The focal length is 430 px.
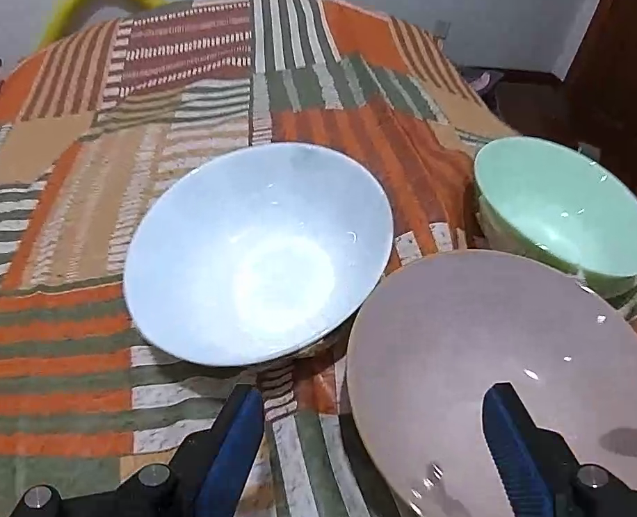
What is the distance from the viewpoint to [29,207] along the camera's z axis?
0.310 m

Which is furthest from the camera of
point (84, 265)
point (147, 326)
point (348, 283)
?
point (84, 265)

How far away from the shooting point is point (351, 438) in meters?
0.180

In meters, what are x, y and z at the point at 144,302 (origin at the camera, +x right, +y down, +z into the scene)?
(-0.089, 0.021, 0.205)

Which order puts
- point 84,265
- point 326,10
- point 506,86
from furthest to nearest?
point 506,86, point 326,10, point 84,265

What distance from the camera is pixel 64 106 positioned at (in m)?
0.454

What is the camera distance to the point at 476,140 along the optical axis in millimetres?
419

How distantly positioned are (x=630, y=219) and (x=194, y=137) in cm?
36.6

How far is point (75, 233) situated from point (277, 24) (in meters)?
0.399

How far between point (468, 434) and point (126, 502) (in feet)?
0.555

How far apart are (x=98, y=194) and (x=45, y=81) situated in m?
0.332

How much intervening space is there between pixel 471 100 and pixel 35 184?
54.2 centimetres

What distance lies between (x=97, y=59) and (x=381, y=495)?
1.974 feet

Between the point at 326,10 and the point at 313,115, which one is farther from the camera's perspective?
the point at 326,10

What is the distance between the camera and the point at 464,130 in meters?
0.430

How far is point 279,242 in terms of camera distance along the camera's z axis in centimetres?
26.7

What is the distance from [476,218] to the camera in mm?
287

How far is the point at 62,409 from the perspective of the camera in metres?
0.198

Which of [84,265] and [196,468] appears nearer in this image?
[196,468]

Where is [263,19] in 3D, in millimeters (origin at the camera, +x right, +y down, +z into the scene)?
(-87, -334, 532)

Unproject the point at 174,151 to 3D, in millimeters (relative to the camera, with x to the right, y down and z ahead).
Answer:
(-125, -92, 347)

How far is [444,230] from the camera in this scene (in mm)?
256

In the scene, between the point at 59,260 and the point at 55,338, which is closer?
the point at 55,338
